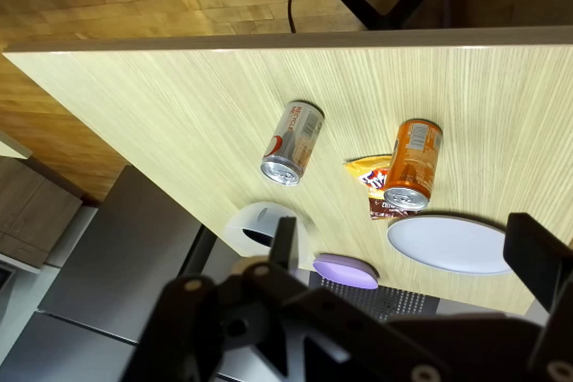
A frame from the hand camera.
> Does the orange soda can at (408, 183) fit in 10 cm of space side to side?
yes
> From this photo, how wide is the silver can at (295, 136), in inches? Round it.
2 in
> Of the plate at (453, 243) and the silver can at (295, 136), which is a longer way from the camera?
the plate
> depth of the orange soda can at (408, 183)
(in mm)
435 mm
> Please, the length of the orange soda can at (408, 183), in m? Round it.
0.11 m
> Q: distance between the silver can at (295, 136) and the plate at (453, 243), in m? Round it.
0.42 m
